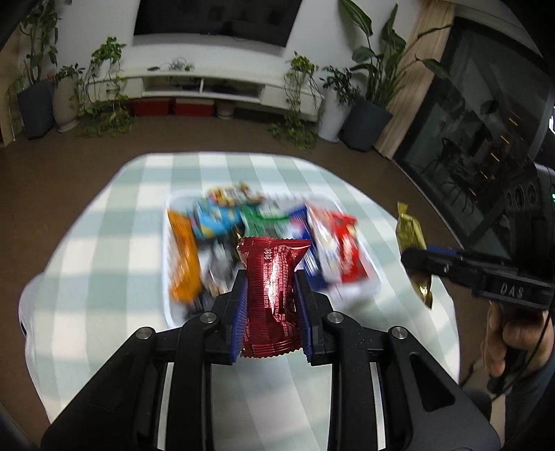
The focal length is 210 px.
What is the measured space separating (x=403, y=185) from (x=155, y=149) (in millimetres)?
2200

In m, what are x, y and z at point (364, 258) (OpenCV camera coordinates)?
(0.140, 0.055, 0.297)

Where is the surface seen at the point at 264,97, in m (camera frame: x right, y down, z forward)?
(-0.053, -0.997, 1.502)

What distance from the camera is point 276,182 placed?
15.97 inches

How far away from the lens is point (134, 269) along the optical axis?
0.213 m

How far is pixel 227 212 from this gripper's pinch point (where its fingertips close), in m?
0.141

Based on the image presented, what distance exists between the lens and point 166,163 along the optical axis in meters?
0.358

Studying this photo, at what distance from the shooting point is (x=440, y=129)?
1.819 metres

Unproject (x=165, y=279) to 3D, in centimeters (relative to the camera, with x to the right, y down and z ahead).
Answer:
(-10.8, 5.9, 19.5)

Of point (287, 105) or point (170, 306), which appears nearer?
point (170, 306)

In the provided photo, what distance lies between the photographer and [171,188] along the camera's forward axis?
0.320m

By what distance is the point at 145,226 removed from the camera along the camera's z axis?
0.257 metres

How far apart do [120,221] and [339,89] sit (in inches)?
76.25

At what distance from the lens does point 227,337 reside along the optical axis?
0.069 metres

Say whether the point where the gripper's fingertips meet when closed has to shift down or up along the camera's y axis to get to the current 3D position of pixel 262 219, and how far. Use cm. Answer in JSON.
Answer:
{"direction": "up", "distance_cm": 3.9}

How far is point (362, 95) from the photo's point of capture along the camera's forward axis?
1750mm

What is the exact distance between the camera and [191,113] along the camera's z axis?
1.555 metres

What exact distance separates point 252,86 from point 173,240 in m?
1.794

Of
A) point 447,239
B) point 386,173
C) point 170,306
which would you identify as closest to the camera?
point 170,306

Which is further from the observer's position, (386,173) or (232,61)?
(386,173)

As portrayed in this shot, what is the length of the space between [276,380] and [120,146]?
4.972 feet

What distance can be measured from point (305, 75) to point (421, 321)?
177.7cm

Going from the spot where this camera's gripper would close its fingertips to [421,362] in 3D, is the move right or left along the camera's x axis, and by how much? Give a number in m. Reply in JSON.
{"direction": "right", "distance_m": 0.051}

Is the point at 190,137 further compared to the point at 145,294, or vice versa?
the point at 190,137

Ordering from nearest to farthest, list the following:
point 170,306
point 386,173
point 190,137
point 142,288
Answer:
point 170,306
point 142,288
point 190,137
point 386,173

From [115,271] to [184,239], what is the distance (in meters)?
0.100

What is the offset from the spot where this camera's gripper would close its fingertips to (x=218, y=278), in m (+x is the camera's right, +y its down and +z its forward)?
(-0.051, 0.020, 0.070)
